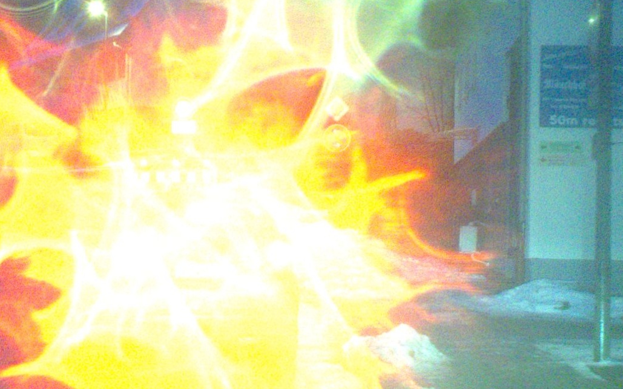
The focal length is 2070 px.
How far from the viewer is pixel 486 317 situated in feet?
78.2

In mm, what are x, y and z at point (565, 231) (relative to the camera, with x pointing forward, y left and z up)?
(26440, -3225, -467)

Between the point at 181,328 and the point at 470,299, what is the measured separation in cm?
931

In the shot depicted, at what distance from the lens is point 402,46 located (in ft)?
172

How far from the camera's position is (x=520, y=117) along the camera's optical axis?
31284 millimetres

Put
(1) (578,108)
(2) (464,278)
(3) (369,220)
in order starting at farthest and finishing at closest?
1. (3) (369,220)
2. (2) (464,278)
3. (1) (578,108)

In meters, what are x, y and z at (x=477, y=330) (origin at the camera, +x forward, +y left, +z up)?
(21.15, -1.69, -1.37)

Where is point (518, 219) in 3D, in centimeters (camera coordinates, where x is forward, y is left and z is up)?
(3209, -319, -39)

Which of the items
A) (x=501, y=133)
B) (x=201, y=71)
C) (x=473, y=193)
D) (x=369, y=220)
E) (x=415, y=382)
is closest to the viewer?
(x=415, y=382)

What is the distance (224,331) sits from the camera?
684 inches

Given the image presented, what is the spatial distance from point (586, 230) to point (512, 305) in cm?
186

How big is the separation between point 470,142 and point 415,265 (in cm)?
1234

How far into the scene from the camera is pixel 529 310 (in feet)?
81.6

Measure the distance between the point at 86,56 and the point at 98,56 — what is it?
35 centimetres

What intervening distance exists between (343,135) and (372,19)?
10.8 metres

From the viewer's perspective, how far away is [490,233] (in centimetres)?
3395

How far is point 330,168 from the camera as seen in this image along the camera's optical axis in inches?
1762

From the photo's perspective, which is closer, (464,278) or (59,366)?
(59,366)

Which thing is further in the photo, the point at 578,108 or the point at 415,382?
the point at 578,108

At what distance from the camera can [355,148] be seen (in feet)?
147

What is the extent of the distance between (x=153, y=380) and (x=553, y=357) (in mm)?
3635

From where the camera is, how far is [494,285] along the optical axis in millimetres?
29062

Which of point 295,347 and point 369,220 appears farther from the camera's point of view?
point 369,220
